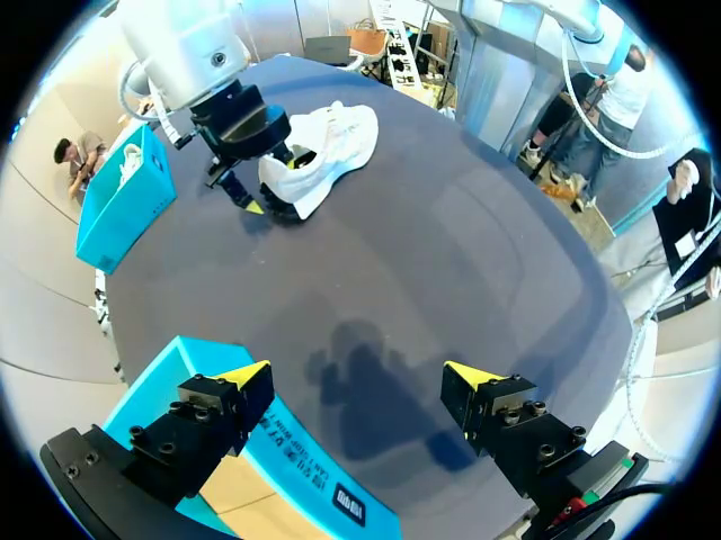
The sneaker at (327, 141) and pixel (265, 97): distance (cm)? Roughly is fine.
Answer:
49 centimetres
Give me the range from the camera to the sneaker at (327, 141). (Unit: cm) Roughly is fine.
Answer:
32 centimetres
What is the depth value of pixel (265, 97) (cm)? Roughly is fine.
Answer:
55 centimetres
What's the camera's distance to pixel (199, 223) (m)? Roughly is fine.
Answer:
0.39 metres
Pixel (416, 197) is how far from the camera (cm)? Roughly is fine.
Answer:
39 centimetres
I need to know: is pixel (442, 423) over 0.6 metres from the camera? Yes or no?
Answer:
no
